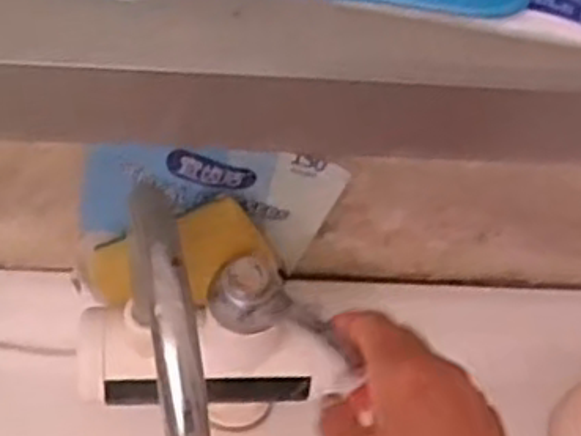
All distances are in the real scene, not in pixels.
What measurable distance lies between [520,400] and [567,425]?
0.066m

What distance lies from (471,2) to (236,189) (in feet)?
0.693

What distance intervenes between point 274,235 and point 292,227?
1.1 centimetres

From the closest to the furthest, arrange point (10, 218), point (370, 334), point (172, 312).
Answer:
point (172, 312)
point (370, 334)
point (10, 218)

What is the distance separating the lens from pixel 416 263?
24.50 inches

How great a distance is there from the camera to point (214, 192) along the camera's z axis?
0.520 metres

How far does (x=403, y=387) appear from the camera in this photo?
40.1 centimetres

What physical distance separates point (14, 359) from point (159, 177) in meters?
0.174

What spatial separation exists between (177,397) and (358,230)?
27.6cm

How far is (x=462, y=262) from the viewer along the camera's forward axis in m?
0.621

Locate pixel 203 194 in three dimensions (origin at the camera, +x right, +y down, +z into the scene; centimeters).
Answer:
(-4.8, -1.3, 51.9)

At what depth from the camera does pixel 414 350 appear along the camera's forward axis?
1.399ft

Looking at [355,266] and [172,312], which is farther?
[355,266]

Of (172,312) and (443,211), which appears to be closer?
(172,312)

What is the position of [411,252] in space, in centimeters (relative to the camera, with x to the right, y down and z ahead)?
(7.9, 2.3, 61.4)

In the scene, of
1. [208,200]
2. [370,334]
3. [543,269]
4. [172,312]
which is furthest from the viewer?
[543,269]

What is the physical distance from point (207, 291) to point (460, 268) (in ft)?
0.654

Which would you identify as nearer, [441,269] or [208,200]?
[208,200]

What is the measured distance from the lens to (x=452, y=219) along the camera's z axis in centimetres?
58.6

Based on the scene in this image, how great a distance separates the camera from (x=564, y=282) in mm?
645

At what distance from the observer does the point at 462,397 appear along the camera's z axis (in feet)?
1.347

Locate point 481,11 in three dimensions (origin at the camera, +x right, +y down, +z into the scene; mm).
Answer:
(71, -76, 345)

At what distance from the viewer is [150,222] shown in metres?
0.368
